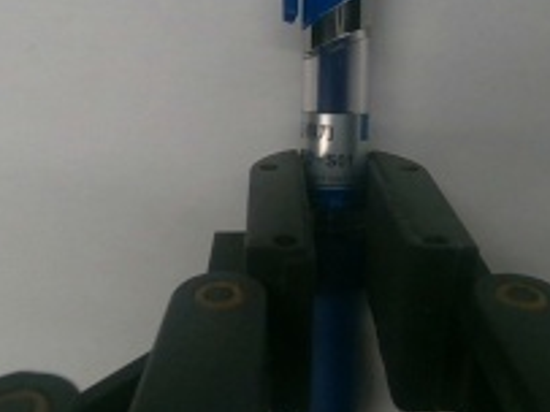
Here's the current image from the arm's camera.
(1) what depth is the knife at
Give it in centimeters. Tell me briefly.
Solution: I'd need a view that shows the knife, and this one doesn't.
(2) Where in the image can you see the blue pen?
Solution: 329,42
